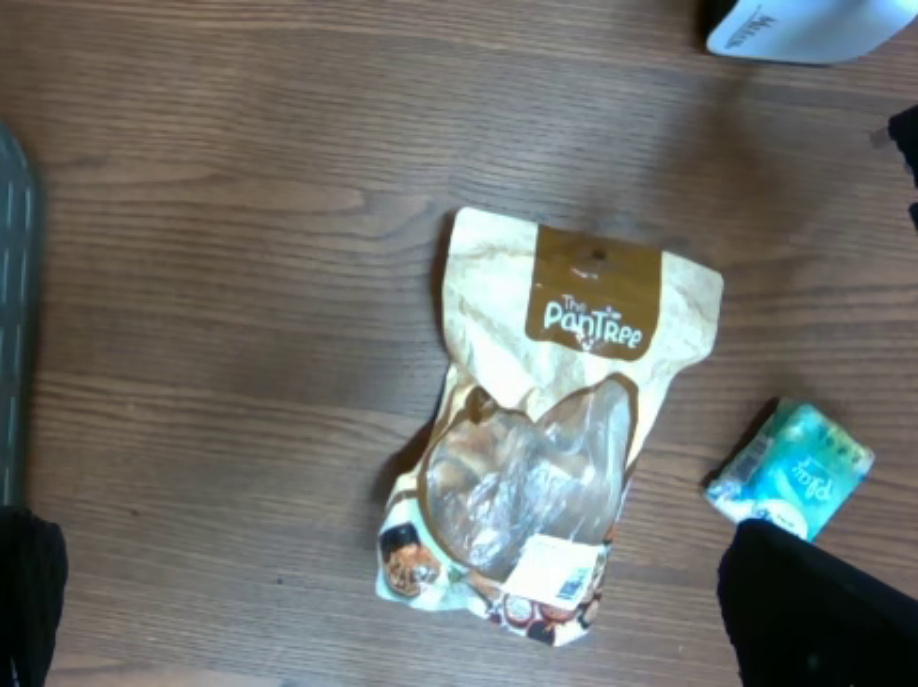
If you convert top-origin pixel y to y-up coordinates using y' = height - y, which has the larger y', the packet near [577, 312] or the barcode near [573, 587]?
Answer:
The packet.
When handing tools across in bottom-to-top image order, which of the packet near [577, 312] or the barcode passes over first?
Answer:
The barcode.
